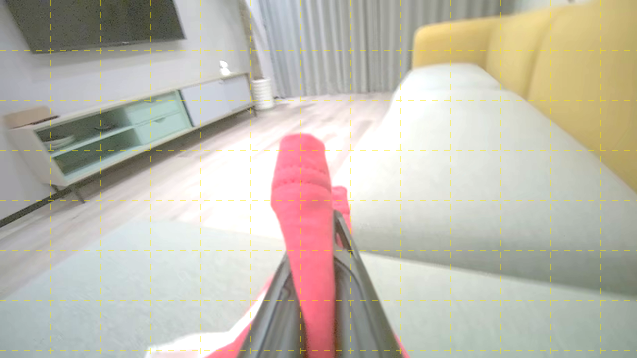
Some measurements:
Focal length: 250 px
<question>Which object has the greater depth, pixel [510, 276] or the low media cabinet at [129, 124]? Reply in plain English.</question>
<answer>The low media cabinet at [129, 124] is further away.</answer>
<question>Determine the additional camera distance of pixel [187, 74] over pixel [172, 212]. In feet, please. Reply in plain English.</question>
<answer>3.8 feet.</answer>
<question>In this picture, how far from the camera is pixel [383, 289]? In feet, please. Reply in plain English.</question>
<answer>The depth is 0.9 feet.</answer>
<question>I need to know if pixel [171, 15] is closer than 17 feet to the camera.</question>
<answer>Yep.</answer>
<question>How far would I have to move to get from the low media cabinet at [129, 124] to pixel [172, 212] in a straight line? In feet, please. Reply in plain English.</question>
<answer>About 3.1 feet.</answer>
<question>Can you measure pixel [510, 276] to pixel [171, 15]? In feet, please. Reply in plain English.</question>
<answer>~9.8 feet</answer>
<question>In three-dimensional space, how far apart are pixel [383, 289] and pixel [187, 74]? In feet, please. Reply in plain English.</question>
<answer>I'd say 9.4 feet.</answer>
